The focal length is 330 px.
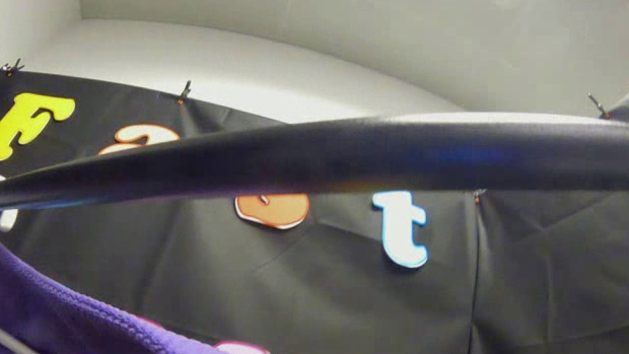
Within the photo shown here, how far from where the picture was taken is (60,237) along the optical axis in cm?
54.8

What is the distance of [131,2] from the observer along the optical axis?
54.89 inches

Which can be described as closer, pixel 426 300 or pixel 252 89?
pixel 426 300

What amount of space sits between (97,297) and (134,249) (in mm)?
147

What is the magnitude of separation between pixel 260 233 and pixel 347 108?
38.27 inches

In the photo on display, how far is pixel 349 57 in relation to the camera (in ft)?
5.516

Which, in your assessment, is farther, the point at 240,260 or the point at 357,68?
the point at 357,68

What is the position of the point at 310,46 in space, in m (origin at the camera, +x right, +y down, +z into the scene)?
(-0.002, -0.812, 1.641)

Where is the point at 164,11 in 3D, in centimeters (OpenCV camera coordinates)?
(-79.2, -110.7, 148.0)

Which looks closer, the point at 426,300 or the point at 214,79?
the point at 426,300

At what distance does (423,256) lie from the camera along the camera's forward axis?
2.785ft

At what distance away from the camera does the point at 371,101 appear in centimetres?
160.7

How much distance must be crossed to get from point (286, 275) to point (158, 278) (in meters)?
0.281

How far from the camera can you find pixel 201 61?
1.441 m

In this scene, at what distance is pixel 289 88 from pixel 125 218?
1055 millimetres

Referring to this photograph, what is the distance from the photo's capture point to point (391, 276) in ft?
2.538

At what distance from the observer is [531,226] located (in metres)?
0.830
